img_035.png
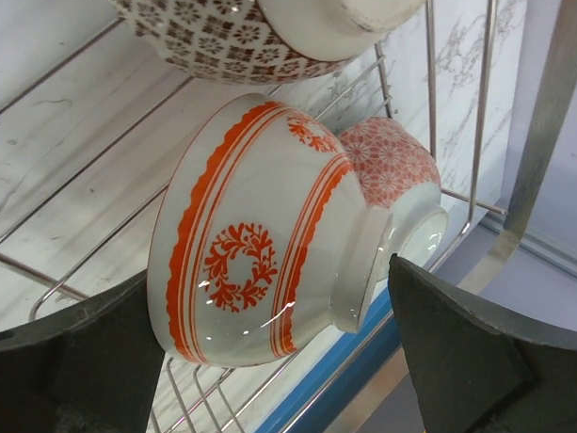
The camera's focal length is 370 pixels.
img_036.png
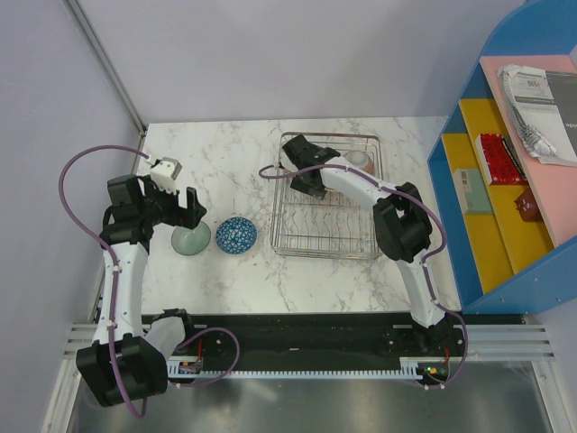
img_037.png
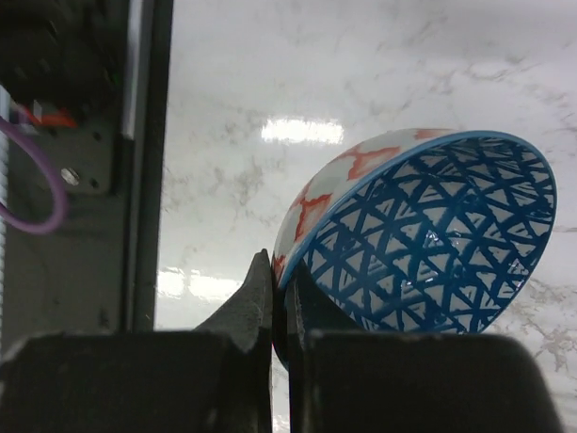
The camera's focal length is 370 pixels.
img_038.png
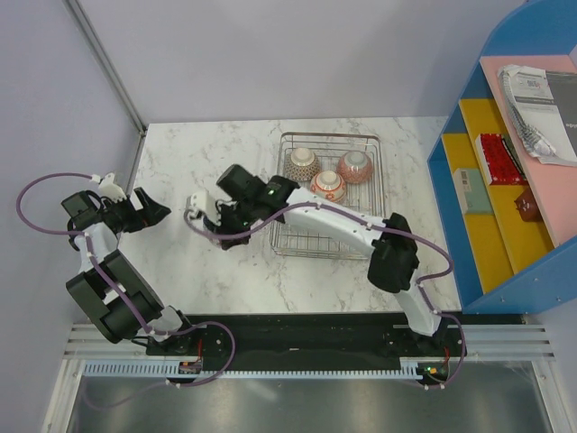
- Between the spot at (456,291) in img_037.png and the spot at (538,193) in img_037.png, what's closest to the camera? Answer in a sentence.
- When the spot at (456,291) in img_037.png and the spot at (538,193) in img_037.png are compared by distance to the camera, the closer is the spot at (538,193) in img_037.png.
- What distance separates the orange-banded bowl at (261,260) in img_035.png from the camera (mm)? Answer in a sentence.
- Looking through the camera, the orange-banded bowl at (261,260) in img_035.png is about 102 millimeters away.
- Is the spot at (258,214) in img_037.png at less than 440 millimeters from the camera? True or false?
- True.
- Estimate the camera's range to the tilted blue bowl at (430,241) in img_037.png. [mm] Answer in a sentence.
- From where the picture was taken, the tilted blue bowl at (430,241) in img_037.png is about 182 millimeters away.
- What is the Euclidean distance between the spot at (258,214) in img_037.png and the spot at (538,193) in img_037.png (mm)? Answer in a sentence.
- The straight-line distance between the spot at (258,214) in img_037.png and the spot at (538,193) in img_037.png is 202 millimeters.
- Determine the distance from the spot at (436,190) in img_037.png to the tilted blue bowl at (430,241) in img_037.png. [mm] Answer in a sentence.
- As the crow flies, the spot at (436,190) in img_037.png to the tilted blue bowl at (430,241) in img_037.png is 26 millimeters.
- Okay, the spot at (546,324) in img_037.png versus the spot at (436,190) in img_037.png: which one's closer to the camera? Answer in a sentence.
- Checking the spot at (546,324) in img_037.png against the spot at (436,190) in img_037.png, the one with less depth is the spot at (436,190) in img_037.png.
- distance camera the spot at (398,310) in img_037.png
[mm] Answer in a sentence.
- By my estimate, the spot at (398,310) in img_037.png is 185 millimeters from the camera.
